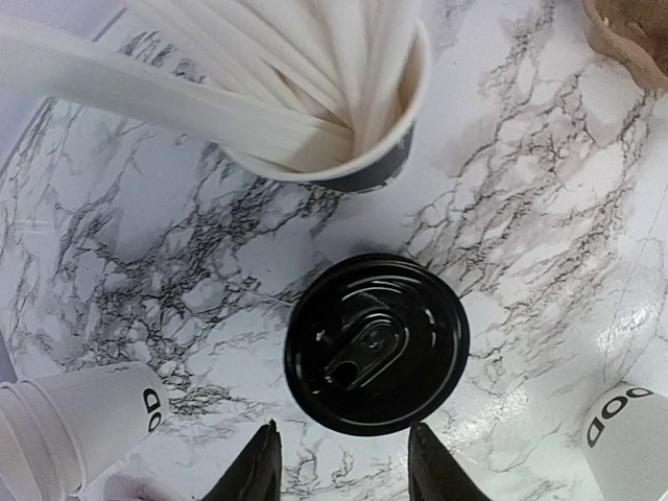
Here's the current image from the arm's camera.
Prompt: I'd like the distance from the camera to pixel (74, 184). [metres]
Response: approx. 0.285m

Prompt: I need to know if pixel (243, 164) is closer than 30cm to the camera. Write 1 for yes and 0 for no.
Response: 1

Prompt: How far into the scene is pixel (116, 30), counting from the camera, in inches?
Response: approx. 10.9in

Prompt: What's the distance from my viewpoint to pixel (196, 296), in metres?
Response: approx. 0.248m

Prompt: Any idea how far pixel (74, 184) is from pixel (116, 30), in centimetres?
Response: approx. 17.6cm

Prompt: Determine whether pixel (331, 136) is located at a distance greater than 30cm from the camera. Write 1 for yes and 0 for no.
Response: 0

